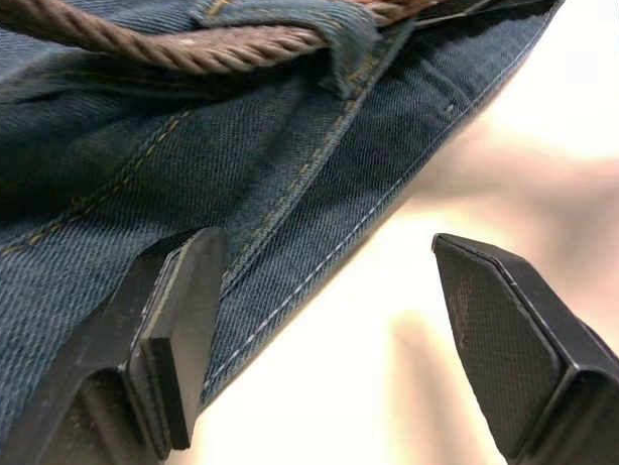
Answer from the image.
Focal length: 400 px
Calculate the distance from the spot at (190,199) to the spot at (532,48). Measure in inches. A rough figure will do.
About 8 inches, straight-line.
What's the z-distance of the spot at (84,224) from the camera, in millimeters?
I'd estimate 87 millimeters.
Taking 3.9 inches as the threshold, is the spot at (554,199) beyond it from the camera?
yes
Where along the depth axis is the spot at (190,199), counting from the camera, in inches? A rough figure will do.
Maybe 4 inches.
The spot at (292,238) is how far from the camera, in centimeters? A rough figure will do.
About 11 centimeters.
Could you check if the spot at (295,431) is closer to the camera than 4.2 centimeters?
no
